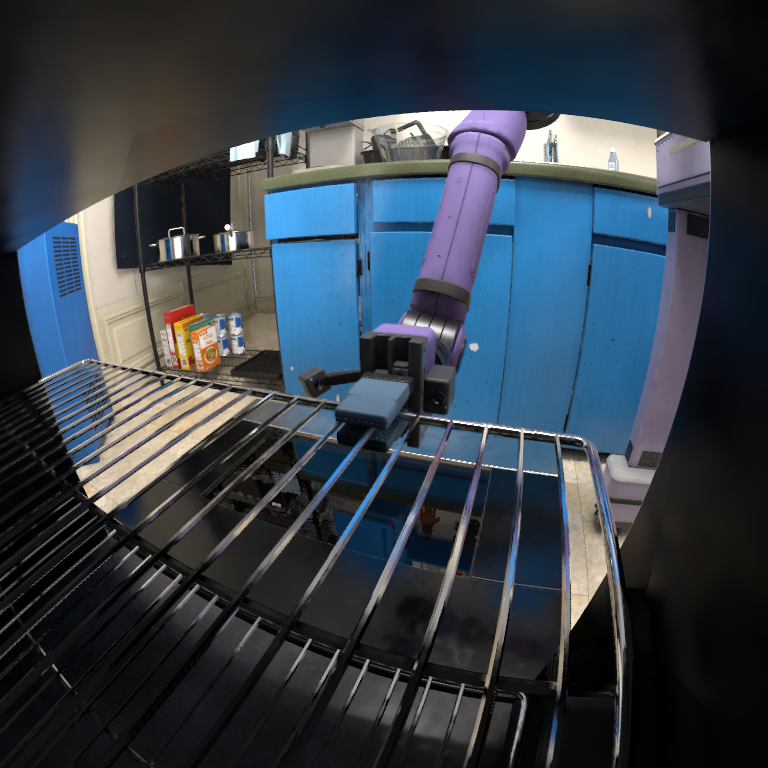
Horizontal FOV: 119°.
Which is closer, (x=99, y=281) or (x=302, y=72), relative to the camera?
(x=302, y=72)

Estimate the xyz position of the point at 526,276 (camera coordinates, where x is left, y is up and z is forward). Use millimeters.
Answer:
(-400, 302, 956)

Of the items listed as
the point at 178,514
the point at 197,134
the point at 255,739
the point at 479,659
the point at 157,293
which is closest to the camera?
the point at 197,134

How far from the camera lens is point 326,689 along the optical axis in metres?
0.09

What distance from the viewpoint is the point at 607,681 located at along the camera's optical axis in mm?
113

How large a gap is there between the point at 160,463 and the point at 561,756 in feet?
4.40

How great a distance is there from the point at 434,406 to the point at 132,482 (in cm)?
116.9

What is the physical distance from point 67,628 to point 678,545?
64.0 cm

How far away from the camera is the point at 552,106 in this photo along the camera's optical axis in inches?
3.87

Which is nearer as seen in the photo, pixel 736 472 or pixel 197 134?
pixel 736 472

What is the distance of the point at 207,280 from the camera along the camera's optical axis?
7.996ft

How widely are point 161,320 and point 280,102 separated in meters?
2.27

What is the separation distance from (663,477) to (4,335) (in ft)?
2.12

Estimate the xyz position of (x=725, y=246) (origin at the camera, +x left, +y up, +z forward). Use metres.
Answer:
(-0.123, 0.049, 0.086)

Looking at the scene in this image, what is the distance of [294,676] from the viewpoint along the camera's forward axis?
1.016ft

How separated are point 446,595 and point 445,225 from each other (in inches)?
14.65

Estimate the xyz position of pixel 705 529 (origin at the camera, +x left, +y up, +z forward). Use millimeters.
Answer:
(-110, -50, 85)

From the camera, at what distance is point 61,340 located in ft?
2.96

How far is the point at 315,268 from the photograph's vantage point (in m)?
1.16

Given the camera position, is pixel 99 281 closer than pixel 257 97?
No

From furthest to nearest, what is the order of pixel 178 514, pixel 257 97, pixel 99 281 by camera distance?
pixel 99 281
pixel 178 514
pixel 257 97

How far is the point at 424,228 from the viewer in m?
1.01

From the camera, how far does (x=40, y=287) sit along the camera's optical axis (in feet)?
2.65
